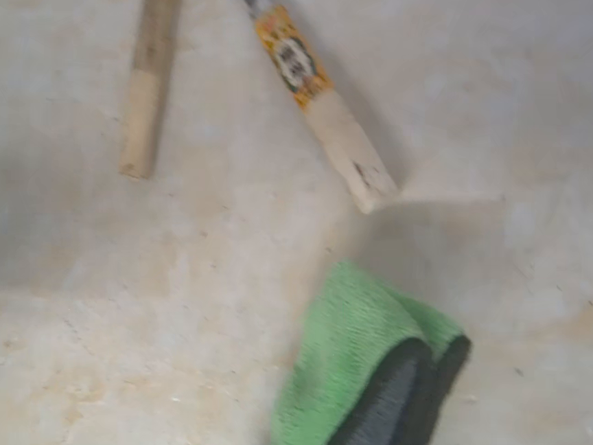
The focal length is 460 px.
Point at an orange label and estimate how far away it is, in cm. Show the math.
Pixel: (301, 70)
Edge pixels: (264, 12), (316, 96)
Apparent span = sqrt((316 - 264)^2 + (96 - 12)^2) = 99 px
Actual span ≈ 5.8 cm
Depth = focal length * actual span / apparent span = 460 * 5.8 / 99 = 26.9 cm
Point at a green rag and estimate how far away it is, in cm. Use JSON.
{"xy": [384, 354], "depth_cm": 18.7}
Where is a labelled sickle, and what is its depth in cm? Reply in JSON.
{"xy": [333, 124], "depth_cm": 25.3}
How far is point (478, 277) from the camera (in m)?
0.246
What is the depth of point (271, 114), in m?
0.286
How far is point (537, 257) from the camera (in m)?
0.237
